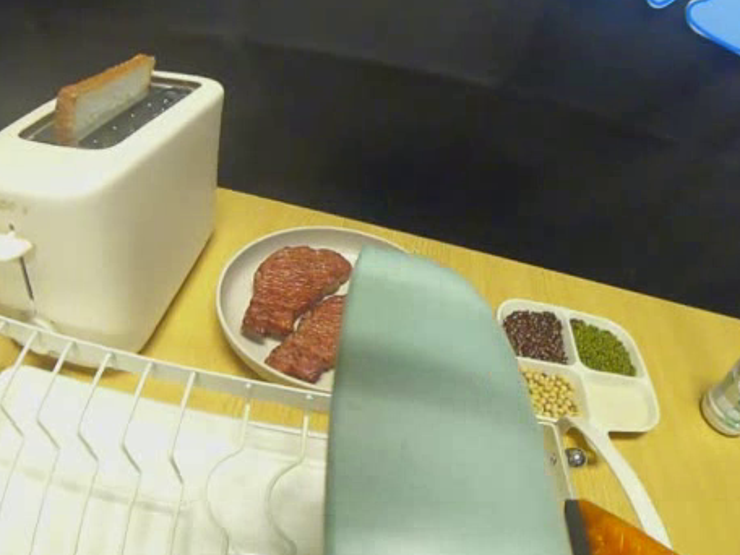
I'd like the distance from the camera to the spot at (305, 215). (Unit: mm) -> Around 571 millimetres
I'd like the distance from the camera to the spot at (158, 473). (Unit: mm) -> Around 289 millimetres
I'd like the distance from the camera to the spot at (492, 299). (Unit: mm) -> Around 527 millimetres
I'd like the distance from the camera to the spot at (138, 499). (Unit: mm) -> Around 272 millimetres
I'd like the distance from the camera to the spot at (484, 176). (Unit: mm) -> Around 656 millimetres
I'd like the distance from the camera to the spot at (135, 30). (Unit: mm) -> Around 539 millimetres
